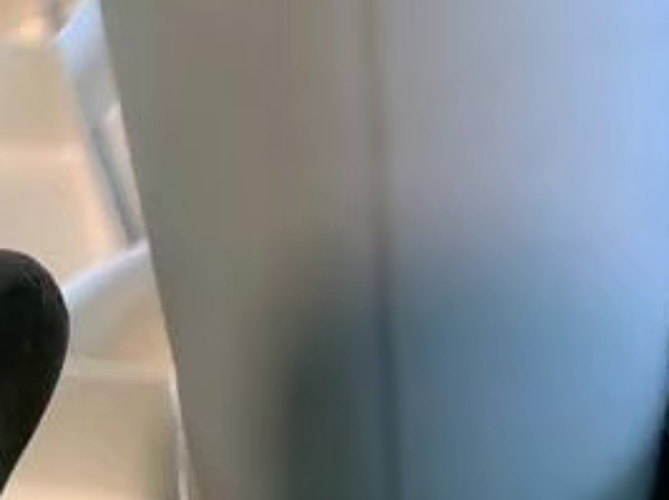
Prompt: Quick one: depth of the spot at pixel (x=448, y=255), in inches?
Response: approximately 2.2 in

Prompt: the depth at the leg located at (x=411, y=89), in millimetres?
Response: approximately 51 mm

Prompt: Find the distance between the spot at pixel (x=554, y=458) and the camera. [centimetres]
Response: approximately 6.2 cm

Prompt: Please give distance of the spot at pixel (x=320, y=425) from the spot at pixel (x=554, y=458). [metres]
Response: approximately 0.014 m

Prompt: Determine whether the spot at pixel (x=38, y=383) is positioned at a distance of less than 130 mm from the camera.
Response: yes

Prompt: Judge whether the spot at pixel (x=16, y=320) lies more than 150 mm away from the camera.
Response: no

